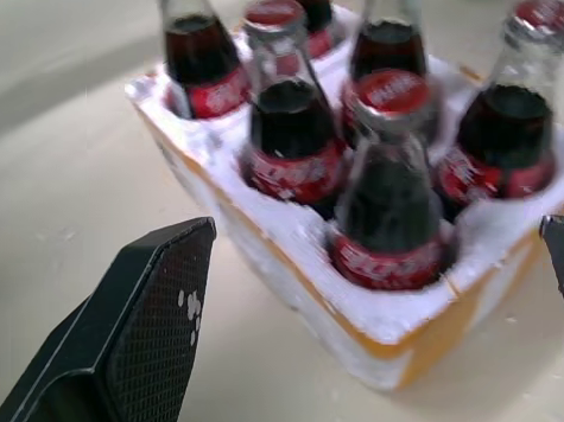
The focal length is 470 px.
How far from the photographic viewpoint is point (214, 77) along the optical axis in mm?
290

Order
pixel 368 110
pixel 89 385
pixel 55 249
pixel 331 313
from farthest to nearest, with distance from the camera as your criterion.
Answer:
pixel 55 249 → pixel 331 313 → pixel 368 110 → pixel 89 385

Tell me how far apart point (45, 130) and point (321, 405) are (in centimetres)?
37.4

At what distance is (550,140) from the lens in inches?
8.63

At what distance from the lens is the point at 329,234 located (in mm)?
230

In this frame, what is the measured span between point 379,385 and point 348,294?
2.88 inches

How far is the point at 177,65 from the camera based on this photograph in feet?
0.935

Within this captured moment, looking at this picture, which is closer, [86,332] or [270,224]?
[86,332]

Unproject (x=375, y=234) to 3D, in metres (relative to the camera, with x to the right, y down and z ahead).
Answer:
(0.039, 0.010, 0.193)

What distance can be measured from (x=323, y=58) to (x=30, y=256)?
0.269 meters

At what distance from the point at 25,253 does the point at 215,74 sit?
215 mm

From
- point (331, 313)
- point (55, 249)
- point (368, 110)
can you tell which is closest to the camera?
point (368, 110)

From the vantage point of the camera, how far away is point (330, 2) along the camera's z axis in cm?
32.9

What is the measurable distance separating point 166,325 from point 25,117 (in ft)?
1.600

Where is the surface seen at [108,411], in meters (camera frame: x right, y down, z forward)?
(-0.022, 0.026, 0.061)

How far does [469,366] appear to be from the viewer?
0.272m

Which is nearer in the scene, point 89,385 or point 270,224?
point 89,385

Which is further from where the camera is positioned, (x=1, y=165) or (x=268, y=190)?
(x=1, y=165)

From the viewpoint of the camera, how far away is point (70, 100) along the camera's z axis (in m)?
0.495

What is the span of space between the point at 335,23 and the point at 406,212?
0.661 feet

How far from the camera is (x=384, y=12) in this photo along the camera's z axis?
246 millimetres

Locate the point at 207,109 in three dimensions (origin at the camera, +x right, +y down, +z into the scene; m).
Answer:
(-0.047, -0.064, 0.297)

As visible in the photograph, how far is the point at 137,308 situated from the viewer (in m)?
0.066
